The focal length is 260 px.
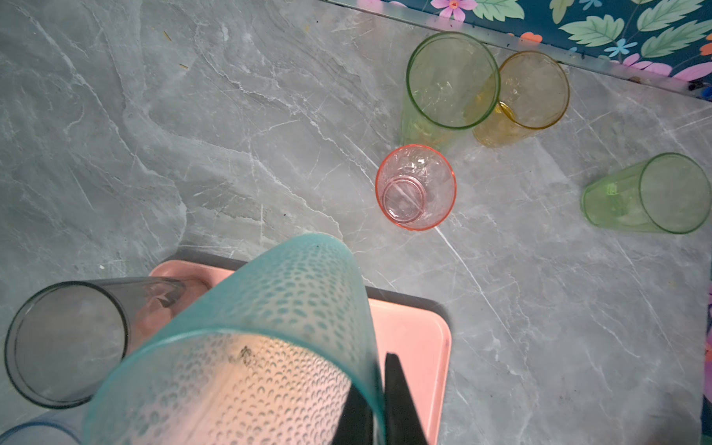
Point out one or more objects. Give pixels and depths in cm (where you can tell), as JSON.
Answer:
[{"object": "tray", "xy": [410, 329], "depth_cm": 33.7}, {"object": "teal glass", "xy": [268, 336]}, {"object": "pink glass", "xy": [415, 187]}]

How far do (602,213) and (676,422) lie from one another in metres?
0.286

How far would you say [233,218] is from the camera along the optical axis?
35.7 cm

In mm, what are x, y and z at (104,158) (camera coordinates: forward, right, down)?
(366, -321, -77)

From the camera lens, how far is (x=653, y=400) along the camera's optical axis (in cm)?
32.5

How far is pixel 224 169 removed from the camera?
1.187 feet

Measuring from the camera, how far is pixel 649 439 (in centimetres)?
32.2

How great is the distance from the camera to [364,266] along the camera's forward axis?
34.8 cm

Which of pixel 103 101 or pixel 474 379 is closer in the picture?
pixel 474 379

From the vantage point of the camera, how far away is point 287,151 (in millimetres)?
362

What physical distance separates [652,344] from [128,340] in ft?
1.928

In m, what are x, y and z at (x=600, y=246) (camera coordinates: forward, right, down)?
(0.342, 0.342, 0.032)

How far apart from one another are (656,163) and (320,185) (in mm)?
395

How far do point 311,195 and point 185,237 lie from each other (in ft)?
0.550

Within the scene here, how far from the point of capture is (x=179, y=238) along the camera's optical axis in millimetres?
356

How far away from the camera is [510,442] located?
0.327m

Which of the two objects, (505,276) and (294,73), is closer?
(505,276)
